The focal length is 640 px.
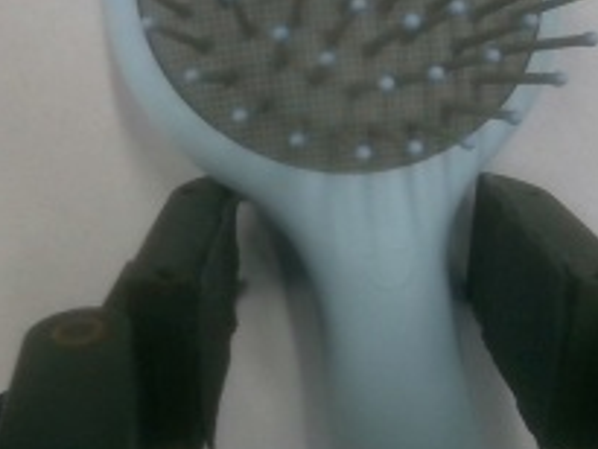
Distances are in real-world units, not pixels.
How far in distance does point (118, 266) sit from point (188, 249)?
1.70 inches

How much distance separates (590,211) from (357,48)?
58mm

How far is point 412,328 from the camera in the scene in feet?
0.281

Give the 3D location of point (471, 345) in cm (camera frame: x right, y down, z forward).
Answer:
(2.6, 1.8, 9.6)

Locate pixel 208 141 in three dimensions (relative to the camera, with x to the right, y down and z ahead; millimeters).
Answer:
(-12, -11, 86)

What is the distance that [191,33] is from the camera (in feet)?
0.276

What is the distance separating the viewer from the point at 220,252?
0.080 meters

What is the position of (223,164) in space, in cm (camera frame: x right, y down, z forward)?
(-1.0, -0.8, 8.6)

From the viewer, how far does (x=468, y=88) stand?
3.39 inches

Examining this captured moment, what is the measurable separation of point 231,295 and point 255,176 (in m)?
0.016

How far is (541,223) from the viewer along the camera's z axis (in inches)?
3.12

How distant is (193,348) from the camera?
69 millimetres

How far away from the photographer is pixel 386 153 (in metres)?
0.085

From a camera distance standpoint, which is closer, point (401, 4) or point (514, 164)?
point (401, 4)

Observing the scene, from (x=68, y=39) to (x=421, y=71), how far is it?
0.219 feet

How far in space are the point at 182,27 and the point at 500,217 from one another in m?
0.050

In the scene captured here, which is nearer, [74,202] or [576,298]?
[576,298]

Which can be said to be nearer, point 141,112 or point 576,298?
point 576,298

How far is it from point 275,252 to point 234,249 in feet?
0.065

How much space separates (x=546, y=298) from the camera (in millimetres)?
73

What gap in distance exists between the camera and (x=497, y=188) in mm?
87
